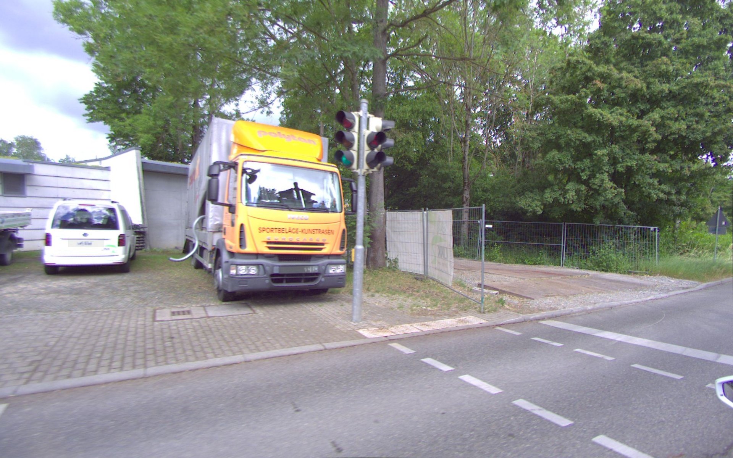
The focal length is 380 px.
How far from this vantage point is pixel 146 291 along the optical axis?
761cm

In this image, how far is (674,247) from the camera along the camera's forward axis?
21921 mm

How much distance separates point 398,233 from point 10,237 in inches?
440

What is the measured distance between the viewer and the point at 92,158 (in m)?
16.2

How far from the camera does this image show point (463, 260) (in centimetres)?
1554

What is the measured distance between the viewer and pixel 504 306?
7489mm

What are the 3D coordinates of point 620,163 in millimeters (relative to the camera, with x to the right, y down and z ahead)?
(9232, -2425, 13787)

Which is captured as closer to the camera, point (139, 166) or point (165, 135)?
point (139, 166)

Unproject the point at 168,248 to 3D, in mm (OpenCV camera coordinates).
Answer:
(-8617, 678, 16095)

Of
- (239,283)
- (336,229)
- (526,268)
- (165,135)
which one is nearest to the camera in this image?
(239,283)

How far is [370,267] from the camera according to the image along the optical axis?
11.0 meters

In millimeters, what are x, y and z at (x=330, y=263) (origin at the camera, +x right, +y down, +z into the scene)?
(-746, 570, 7145)

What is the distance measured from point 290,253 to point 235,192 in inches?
61.8

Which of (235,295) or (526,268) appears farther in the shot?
(526,268)

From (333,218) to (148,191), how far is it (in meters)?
12.7

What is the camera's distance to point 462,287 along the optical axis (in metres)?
9.84

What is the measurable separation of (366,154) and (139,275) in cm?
695

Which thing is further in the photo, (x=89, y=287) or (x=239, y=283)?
(x=89, y=287)

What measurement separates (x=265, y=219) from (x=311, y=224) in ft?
2.72

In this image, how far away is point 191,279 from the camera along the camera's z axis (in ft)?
30.2

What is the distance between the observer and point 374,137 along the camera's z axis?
575 centimetres

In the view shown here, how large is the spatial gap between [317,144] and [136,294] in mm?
4525

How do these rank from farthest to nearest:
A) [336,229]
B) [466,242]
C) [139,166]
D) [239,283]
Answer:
1. [466,242]
2. [139,166]
3. [336,229]
4. [239,283]
